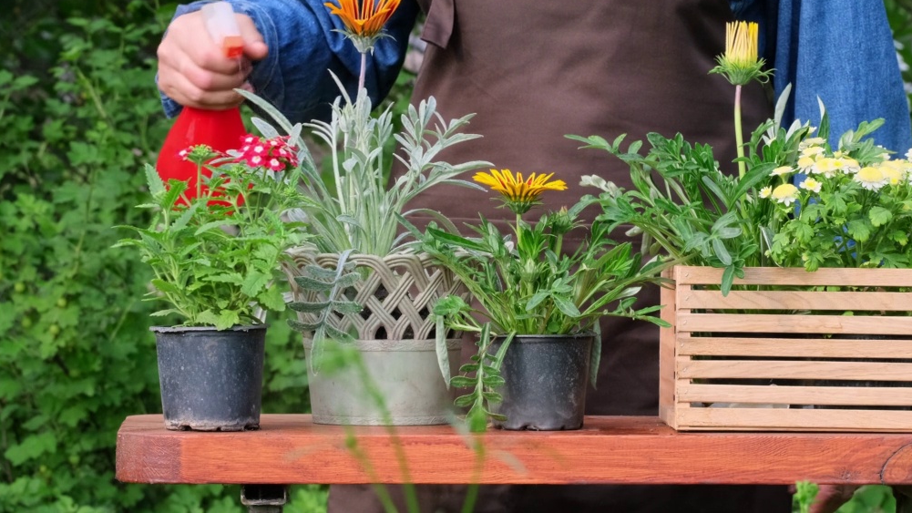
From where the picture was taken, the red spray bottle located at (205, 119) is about 2.08 m away.
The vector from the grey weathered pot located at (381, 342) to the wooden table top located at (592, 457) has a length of 0.25 m.
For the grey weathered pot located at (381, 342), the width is 0.16 m.
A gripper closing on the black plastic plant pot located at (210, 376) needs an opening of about 0.12 m.
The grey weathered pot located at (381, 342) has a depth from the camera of 1.89 m.
